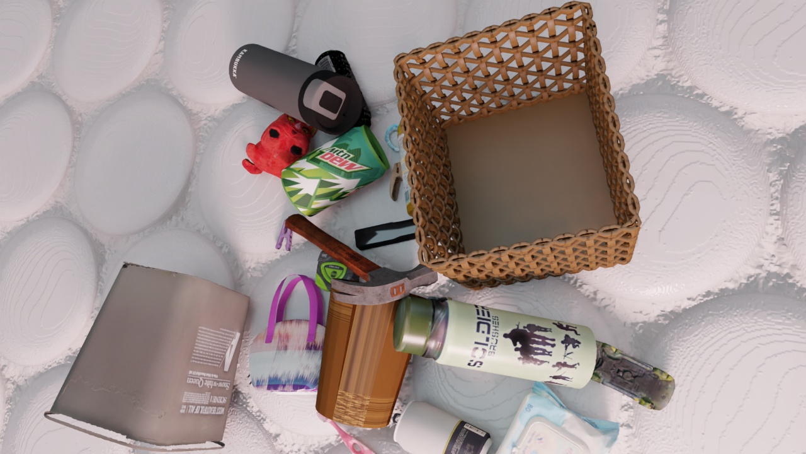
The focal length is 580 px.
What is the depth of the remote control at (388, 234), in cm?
83.4
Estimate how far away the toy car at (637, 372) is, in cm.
69.1
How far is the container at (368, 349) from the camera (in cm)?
75.9
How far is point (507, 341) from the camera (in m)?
0.64
